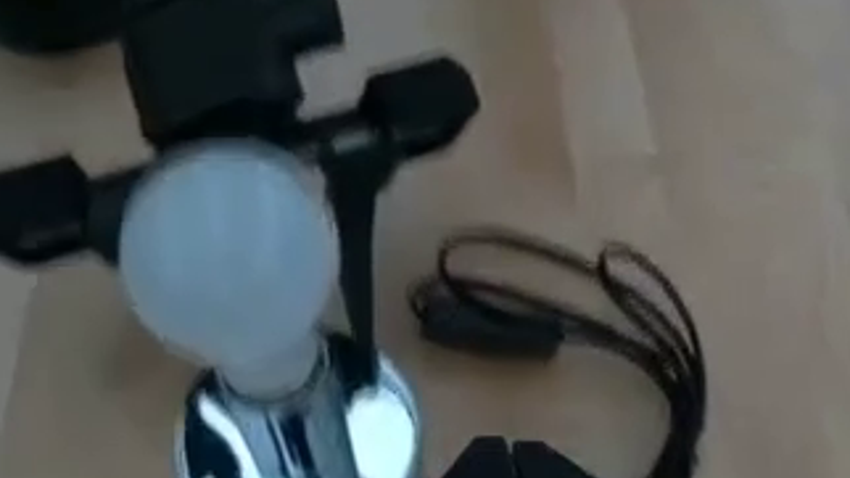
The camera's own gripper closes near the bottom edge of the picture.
(1) Suppose you drive the end effector forward by 20 centimeters. Would you still come up short of the bulb @ (225, 239)? Reply YES or NO.
Solution: NO
(2) Are the gripper and the bulb @ (225, 239) aligned to within 3 centimeters? Reply YES or NO.
Solution: NO
